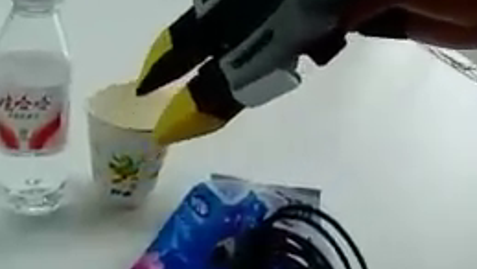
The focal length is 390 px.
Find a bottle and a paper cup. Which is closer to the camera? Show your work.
Bottle: at (30, 58), depth ≈ 19.7 cm
Paper cup: at (120, 120), depth ≈ 27.6 cm
Depths: 19.7 < 27.6
Closer: bottle
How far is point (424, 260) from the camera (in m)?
0.352
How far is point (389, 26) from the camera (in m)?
0.193
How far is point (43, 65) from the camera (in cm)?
20.3
